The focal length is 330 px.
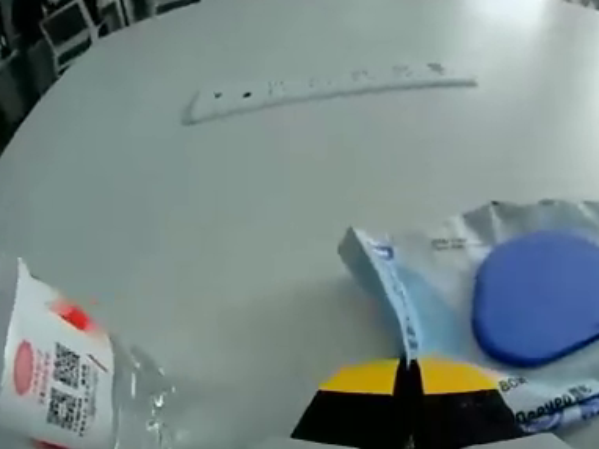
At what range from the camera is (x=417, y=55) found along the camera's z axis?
1.098 feet

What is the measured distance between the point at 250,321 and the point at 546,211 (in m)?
0.19

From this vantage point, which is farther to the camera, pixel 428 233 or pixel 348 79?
pixel 348 79

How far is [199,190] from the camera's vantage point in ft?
0.79

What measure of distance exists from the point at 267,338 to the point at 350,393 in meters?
0.09

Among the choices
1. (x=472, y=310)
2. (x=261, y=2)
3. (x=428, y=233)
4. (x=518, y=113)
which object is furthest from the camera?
(x=261, y=2)

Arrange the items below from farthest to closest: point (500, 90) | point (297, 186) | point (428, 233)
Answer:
point (500, 90)
point (297, 186)
point (428, 233)

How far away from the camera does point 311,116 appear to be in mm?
276

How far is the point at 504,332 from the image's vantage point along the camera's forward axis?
0.13 metres

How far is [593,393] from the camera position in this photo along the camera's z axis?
0.307ft

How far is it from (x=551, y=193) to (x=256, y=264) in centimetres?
20.8

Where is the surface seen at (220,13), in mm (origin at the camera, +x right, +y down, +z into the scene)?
(-190, -410, 564)

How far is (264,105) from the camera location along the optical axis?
0.30 metres

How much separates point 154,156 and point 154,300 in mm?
144

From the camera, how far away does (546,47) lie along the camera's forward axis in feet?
1.15

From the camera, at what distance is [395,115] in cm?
26.2

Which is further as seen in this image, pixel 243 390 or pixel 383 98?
pixel 383 98

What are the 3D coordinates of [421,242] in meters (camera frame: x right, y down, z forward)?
(0.064, 0.010, 0.167)

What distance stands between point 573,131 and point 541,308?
0.21m

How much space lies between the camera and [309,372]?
5.90 inches

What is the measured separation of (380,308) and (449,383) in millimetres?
84

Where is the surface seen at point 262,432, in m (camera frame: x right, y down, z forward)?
(-0.024, 0.096, 0.135)

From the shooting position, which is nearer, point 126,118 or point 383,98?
point 383,98
